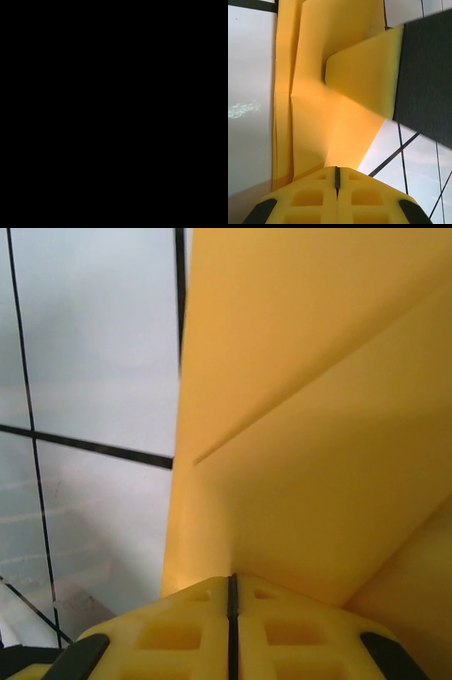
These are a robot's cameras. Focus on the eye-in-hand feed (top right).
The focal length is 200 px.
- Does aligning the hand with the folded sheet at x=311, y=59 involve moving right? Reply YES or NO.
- NO
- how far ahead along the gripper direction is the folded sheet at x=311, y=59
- Approximately 2.4 centimetres.
